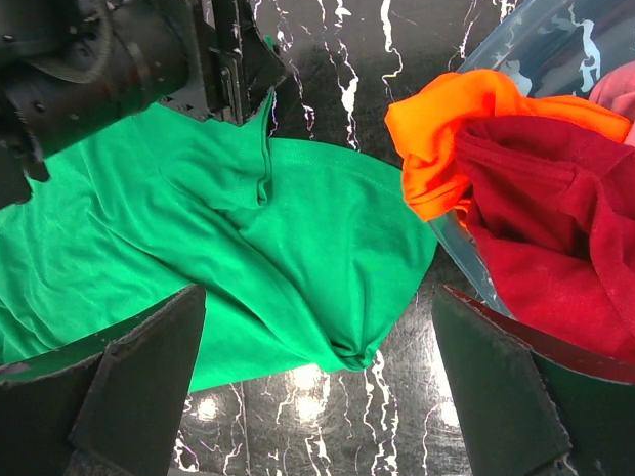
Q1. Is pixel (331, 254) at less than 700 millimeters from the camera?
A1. Yes.

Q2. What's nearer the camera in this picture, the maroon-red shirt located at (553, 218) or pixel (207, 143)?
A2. The maroon-red shirt located at (553, 218).

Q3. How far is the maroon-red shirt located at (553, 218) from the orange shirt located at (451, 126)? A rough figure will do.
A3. 76 millimeters.

